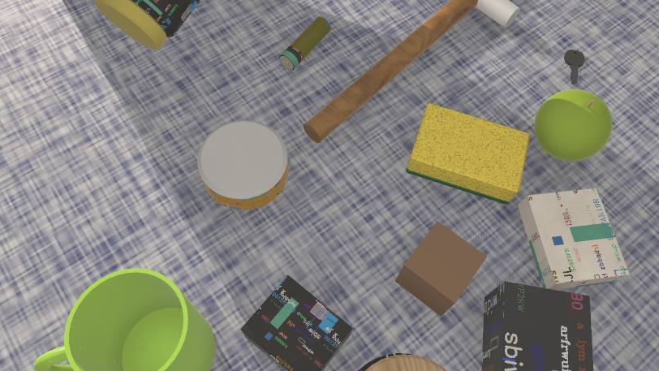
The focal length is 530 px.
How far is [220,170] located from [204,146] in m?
0.031

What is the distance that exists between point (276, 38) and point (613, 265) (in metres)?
0.421

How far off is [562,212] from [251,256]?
0.969 ft

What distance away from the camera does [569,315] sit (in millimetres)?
422

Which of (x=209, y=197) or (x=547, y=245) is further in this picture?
(x=209, y=197)

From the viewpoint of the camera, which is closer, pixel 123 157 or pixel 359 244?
pixel 359 244

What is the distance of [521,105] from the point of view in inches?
22.76

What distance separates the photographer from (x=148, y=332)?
0.458m

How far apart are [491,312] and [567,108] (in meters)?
0.210

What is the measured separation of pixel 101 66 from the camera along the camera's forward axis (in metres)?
0.582

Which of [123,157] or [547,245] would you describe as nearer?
[547,245]

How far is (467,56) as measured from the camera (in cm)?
60.5

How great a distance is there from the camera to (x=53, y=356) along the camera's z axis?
0.358m

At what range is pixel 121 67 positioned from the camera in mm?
582

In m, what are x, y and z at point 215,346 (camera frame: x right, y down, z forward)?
(-0.098, 0.138, 0.458)

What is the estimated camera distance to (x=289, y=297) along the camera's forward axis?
1.446ft

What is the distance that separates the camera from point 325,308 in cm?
43.8

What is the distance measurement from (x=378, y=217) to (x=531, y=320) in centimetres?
16.6

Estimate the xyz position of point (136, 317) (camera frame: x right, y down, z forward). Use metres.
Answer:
(-0.164, 0.112, 0.453)

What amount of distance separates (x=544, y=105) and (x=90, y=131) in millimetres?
462

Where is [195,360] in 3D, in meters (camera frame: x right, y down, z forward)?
(-0.099, 0.129, 0.395)
